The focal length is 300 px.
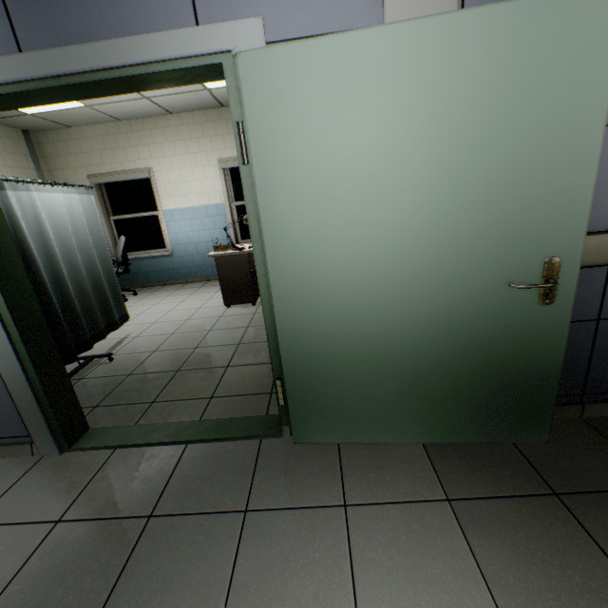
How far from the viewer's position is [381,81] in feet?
4.04

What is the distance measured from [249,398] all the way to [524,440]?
6.01 feet

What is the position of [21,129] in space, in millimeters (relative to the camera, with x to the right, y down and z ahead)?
(-5280, -3257, 5680)

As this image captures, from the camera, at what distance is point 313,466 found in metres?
1.75

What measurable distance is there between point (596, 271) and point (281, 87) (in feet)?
5.99

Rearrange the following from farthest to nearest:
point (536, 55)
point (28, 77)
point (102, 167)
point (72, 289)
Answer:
point (102, 167) → point (72, 289) → point (28, 77) → point (536, 55)

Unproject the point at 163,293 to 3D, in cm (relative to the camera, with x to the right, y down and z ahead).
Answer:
(-286, -22, 621)

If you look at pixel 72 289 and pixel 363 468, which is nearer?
pixel 363 468

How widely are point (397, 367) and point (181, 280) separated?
6214 millimetres

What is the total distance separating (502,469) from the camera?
1600 millimetres

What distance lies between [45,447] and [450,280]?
2744mm

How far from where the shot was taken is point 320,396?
5.76ft

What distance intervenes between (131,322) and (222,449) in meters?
3.46

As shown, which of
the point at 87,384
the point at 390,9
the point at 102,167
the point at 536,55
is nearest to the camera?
the point at 536,55

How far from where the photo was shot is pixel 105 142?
19.7 ft

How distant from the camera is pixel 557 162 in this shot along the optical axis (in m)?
1.25

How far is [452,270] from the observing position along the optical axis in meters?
1.44

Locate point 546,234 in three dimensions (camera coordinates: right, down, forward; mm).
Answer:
(1075, -309, 1347)

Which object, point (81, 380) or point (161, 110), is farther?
point (161, 110)

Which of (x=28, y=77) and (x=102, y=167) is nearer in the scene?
(x=28, y=77)

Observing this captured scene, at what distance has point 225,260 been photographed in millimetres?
4508

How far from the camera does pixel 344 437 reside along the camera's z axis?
183 cm

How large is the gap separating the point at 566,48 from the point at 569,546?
1.95 m
